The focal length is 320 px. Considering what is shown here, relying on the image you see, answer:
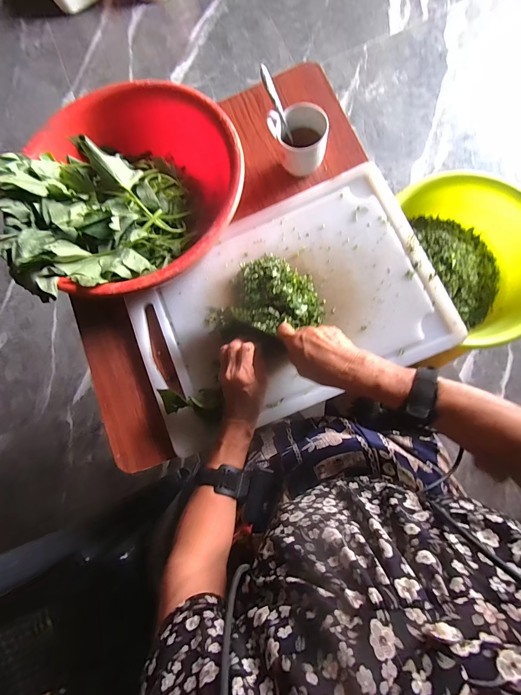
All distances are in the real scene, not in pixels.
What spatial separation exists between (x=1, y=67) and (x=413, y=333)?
179.3 cm

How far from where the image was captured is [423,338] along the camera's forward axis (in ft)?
1.63

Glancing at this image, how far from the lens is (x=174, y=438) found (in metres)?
0.50

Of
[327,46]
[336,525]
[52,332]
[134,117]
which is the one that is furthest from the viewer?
[327,46]

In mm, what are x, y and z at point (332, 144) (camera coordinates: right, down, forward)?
(130, -365, 575)

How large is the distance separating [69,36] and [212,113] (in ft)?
4.50

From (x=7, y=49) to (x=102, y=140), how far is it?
1292mm

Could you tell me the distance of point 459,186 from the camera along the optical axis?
70.5 centimetres

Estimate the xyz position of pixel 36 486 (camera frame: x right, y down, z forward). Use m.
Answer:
(-0.656, 0.405, 0.932)

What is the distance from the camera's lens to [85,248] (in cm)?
46.6

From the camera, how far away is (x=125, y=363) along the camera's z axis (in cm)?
53.8

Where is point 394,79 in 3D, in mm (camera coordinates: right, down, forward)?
(489, -976, 1163)

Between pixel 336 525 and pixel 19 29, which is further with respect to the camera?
pixel 19 29

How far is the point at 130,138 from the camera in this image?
1.820 ft

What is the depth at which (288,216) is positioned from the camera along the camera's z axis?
551mm

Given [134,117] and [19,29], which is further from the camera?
[19,29]

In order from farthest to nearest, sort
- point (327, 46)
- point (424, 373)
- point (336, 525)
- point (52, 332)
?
point (327, 46), point (52, 332), point (424, 373), point (336, 525)

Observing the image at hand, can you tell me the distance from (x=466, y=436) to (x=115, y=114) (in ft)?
2.27

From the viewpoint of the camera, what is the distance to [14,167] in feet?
1.57

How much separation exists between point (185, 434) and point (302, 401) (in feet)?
0.63

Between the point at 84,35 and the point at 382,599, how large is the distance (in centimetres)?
192.7

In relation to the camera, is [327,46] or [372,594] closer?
[372,594]

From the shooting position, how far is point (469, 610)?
19.0 centimetres
